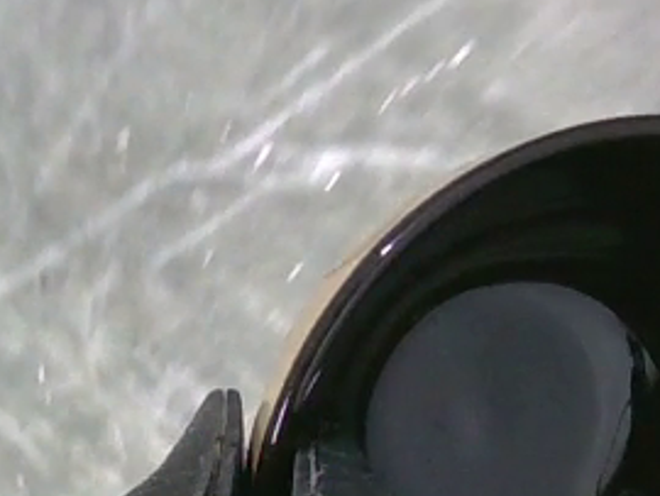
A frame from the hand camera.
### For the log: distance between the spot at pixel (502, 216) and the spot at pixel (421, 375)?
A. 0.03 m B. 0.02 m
A. 0.03 m

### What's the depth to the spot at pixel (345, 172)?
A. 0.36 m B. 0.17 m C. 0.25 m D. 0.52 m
A. 0.36 m

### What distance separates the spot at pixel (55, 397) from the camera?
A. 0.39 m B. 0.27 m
A. 0.39 m

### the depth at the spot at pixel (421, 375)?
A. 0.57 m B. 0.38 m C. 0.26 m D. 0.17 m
D. 0.17 m

